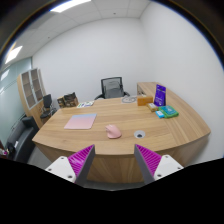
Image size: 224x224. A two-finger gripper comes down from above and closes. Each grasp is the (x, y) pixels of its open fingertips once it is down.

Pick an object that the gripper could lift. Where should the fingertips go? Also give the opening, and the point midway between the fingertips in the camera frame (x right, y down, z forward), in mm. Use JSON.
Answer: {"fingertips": [[106, 134], [119, 128]], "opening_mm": 89, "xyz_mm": [7, 124, 533]}

